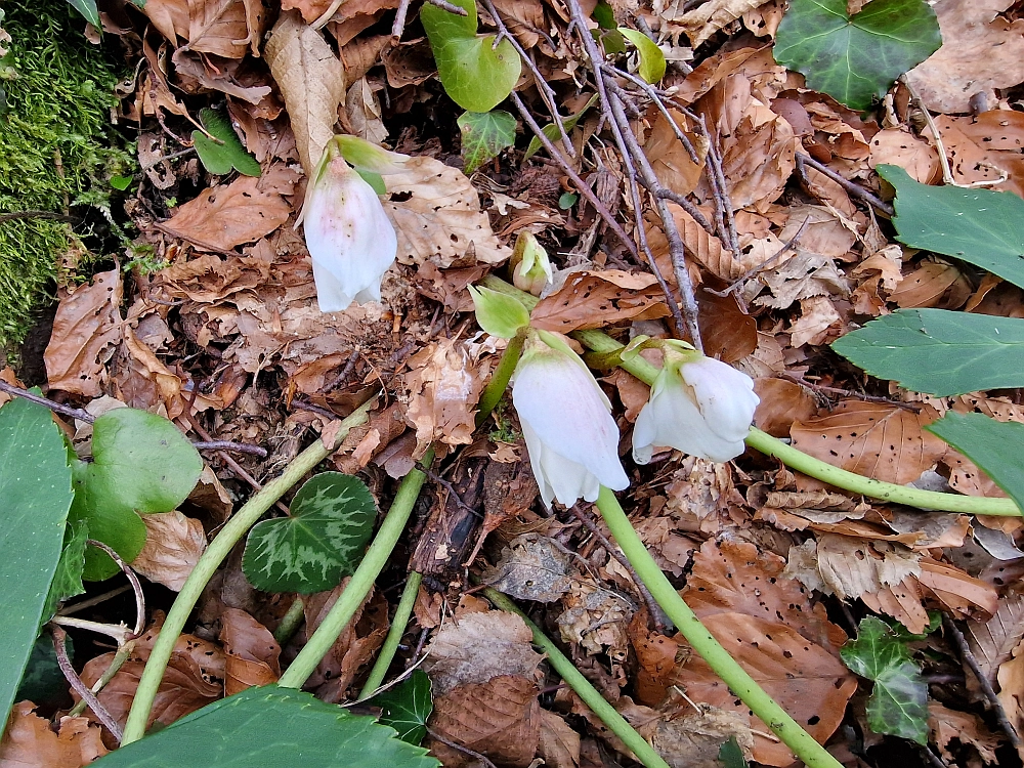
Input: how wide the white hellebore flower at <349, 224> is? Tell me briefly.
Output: I'd estimate 2.4cm.
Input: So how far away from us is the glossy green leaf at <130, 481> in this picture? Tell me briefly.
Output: The depth is 21.7cm.
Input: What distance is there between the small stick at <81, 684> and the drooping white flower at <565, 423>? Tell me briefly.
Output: Just about 15.6cm.
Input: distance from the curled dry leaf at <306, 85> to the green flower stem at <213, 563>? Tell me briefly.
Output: Looks like 15.2cm.
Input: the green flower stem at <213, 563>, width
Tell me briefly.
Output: Roughly 0.6cm.
